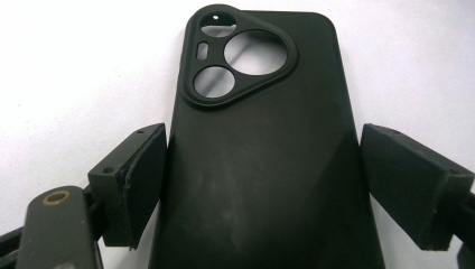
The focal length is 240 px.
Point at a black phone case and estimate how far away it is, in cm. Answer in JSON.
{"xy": [266, 207], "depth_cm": 7.8}
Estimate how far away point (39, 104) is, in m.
0.117
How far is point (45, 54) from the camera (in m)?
0.131
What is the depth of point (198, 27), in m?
0.111
